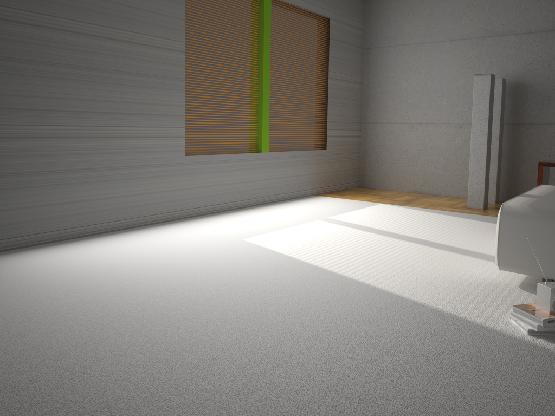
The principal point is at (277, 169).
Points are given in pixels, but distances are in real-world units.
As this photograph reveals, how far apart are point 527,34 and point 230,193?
14.8 ft

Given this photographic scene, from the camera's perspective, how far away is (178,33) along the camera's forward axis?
483cm

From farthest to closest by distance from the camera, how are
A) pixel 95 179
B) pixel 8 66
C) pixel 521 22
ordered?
pixel 521 22 > pixel 95 179 > pixel 8 66

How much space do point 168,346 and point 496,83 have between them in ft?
19.0

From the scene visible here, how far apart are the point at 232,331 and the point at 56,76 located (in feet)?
8.87

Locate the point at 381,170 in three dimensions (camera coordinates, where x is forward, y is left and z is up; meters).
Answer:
(7.86, -1.70, -0.01)

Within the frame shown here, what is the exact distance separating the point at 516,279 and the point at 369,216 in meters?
2.30

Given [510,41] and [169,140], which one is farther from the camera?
[510,41]

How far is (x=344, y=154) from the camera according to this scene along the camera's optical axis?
767 centimetres

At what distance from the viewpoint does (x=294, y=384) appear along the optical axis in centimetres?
183

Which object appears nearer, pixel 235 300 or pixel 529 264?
pixel 235 300

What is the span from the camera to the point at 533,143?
6.48 metres

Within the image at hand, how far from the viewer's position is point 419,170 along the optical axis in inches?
294

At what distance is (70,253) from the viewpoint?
11.9 ft

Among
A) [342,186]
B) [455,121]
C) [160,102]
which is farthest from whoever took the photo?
[342,186]

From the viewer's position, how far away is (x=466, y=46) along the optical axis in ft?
22.8

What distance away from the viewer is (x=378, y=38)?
7.76 metres

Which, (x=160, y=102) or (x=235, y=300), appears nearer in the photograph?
(x=235, y=300)

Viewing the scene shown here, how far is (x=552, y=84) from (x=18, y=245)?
642 centimetres

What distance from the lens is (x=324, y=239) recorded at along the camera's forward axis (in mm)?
4251

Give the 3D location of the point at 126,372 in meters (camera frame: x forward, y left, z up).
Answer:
(1.89, 0.60, -0.80)

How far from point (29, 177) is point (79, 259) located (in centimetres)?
84

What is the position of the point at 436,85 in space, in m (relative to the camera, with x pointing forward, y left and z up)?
(7.24, -2.39, 1.28)
